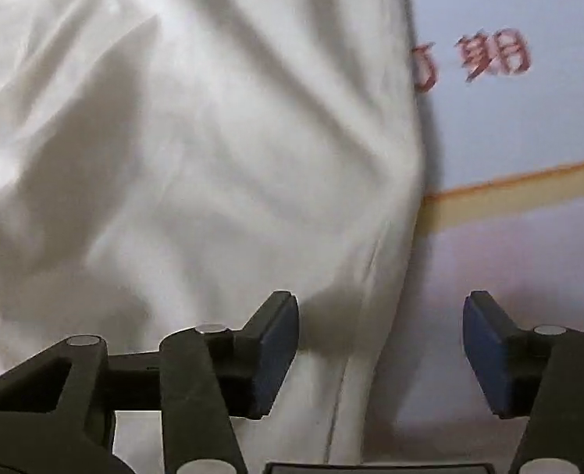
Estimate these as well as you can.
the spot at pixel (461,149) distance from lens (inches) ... 8
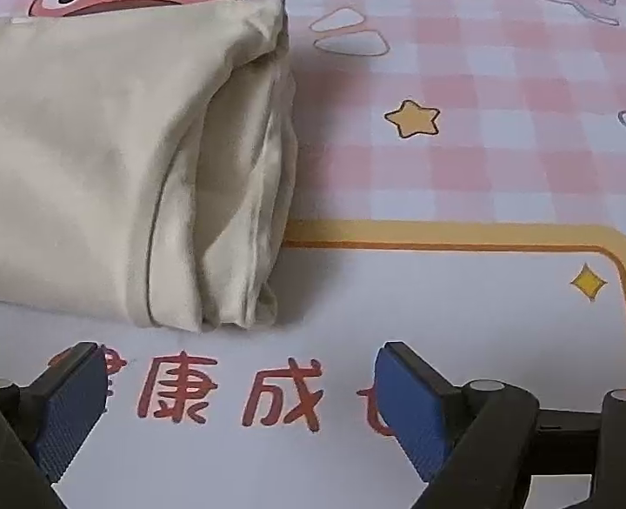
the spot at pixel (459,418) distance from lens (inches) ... 4
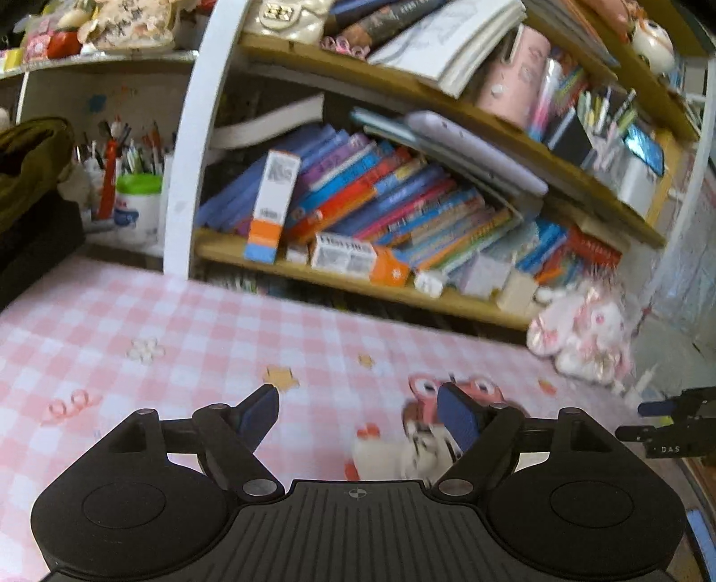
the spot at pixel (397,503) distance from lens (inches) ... 2
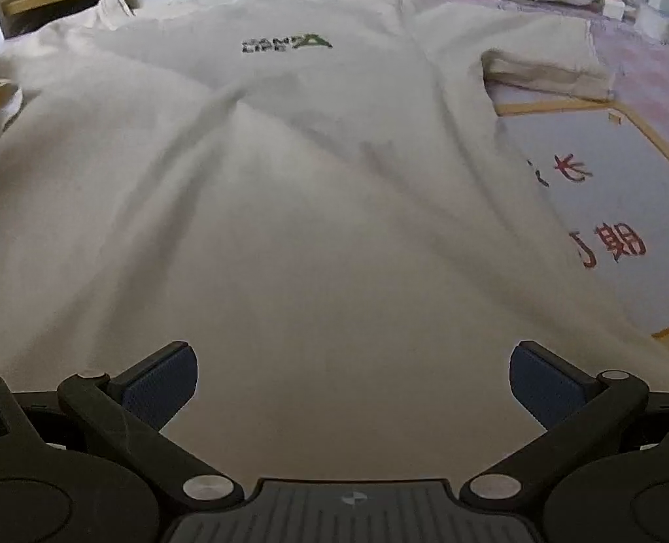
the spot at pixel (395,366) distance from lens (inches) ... 8
